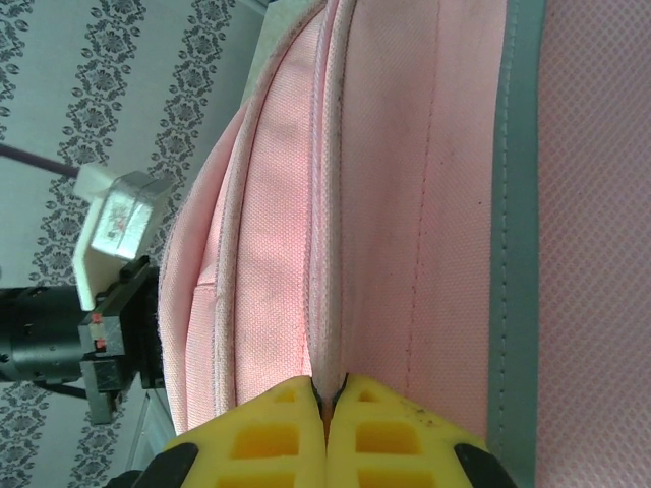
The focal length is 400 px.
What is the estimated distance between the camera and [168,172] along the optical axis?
71.7 cm

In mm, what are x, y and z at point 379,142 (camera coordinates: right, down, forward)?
(14, -28, 106)

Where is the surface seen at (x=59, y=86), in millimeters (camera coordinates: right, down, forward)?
(-396, -240, 589)

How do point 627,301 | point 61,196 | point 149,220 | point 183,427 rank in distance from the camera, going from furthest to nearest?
1. point 61,196
2. point 149,220
3. point 183,427
4. point 627,301

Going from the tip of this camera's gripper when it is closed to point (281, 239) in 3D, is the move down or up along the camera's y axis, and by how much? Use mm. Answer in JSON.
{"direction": "up", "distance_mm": 38}

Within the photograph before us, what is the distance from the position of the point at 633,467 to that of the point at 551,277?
0.043 metres

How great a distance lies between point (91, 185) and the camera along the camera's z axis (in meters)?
0.215

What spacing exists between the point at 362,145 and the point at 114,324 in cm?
16.9

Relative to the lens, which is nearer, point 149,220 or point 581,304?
point 581,304

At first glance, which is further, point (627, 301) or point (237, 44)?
point (237, 44)

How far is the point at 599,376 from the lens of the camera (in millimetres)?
90

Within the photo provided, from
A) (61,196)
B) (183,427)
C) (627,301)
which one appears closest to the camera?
(627,301)

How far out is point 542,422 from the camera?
0.090 meters

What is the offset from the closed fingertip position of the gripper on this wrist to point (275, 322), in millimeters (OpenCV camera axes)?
(-14, -15, 15)

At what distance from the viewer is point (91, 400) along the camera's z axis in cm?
21.0

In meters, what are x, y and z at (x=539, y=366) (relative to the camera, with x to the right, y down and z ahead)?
(0.050, 0.028, 0.093)

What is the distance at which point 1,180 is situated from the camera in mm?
578

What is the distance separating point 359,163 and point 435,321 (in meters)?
0.044

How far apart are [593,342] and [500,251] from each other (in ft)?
0.095

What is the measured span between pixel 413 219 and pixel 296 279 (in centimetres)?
3.6

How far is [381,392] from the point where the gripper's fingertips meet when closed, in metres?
0.018

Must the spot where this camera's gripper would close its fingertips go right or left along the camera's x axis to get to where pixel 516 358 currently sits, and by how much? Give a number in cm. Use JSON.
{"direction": "right", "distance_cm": 4.4}

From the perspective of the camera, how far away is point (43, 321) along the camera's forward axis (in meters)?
0.224

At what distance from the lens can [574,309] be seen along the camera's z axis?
9.3 centimetres

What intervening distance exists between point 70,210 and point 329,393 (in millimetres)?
702

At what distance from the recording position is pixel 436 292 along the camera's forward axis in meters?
0.103

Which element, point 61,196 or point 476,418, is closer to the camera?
point 476,418
